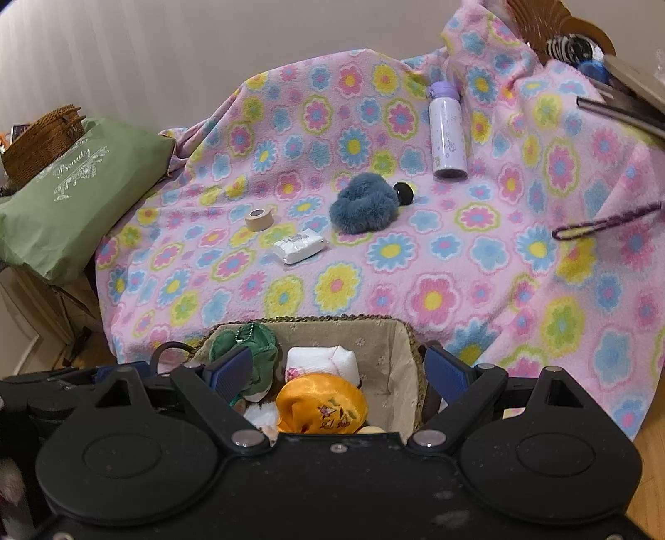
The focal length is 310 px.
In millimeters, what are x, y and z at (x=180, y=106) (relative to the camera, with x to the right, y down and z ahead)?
(-407, -423, 631)

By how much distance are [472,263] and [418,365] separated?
15.1 centimetres

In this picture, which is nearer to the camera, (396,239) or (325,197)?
(396,239)

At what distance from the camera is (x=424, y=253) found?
37.2 centimetres

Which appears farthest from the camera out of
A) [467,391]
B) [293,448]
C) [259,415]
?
[259,415]

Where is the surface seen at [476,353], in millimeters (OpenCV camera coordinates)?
(136, 80, 283)

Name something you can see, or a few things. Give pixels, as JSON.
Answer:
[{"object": "orange satin pouch", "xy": [322, 404]}]

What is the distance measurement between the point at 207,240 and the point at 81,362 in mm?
1433

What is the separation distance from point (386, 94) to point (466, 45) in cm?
18.7

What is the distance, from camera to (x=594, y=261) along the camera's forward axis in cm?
21.2

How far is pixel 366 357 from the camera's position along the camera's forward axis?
327 mm

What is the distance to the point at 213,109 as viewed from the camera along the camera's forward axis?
632mm

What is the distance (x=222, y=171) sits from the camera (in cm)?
64.0

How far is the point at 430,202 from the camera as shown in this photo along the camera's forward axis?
470mm

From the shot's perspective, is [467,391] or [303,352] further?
[303,352]

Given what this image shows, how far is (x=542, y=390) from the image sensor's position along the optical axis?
6.9cm

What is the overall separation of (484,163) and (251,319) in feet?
1.45

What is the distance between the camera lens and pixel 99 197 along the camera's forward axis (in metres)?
0.47
